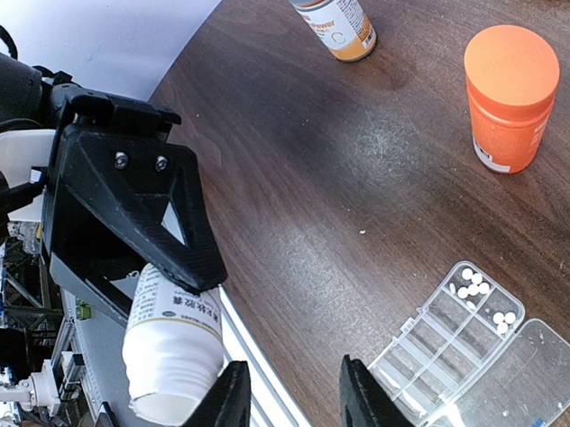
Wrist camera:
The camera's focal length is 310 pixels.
Does the point at x=409, y=321 appear deeper in the image than the point at x=205, y=171?
No

What depth does the camera see the point at x=320, y=306 at?
26.2cm

which is nearer, the point at x=483, y=241 or the point at x=271, y=132
The point at x=483, y=241

If I'm looking through this camera, how far away is the point at x=173, y=97?
49.0cm

